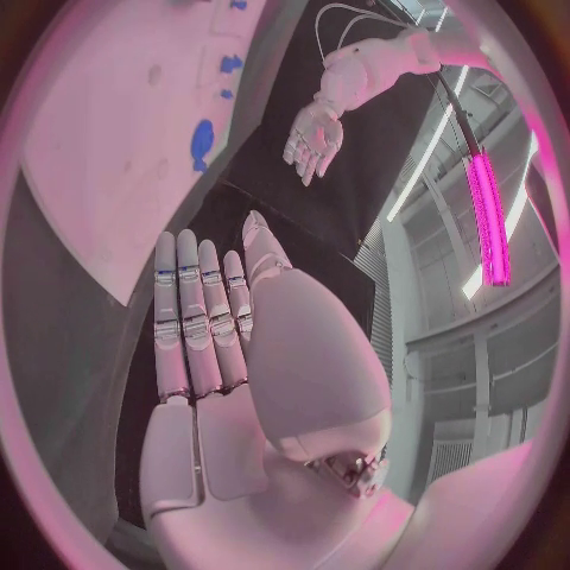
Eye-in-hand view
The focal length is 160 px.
closer to camera: point (150, 173) or the blue gear at (202, 139)?
Answer:
point (150, 173)
is point (405, 192) behind point (361, 202) depth-wise
Answer yes or no.
Answer:
Yes
Pick the farther one: point (386, 312) or point (396, 257).
Answer:
point (396, 257)
Tell me how far into the scene point (219, 152) sits, measured from the camera. (Unit: centimetres)
Answer:
35.3
What depth would a depth sensor at the camera report for point (396, 273)? (Unit: centimetres)
Answer:
163.4
